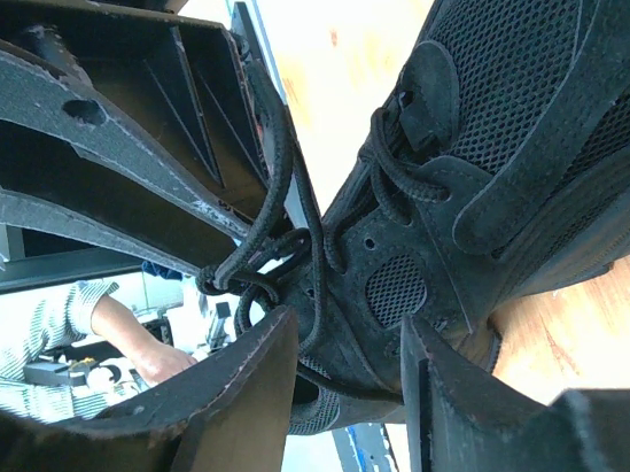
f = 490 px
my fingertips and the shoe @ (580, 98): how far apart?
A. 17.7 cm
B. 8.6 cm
B
